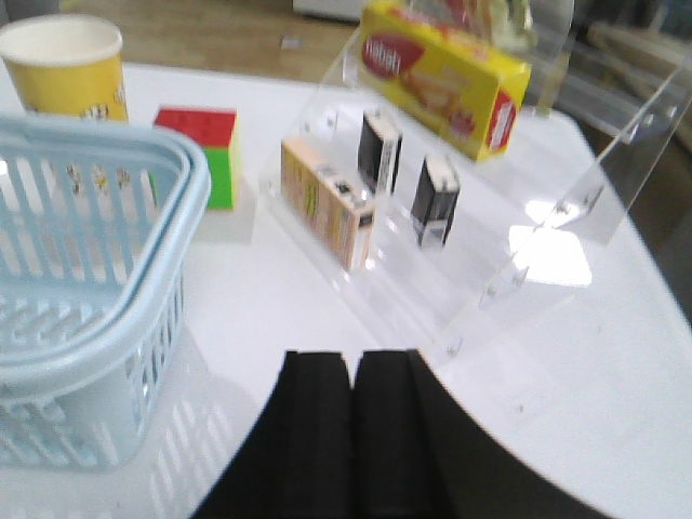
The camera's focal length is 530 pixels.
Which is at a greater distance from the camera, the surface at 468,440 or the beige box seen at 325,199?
The beige box seen at 325,199.
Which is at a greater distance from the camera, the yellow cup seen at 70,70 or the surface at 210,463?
The yellow cup seen at 70,70.
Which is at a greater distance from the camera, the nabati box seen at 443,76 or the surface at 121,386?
The nabati box seen at 443,76.
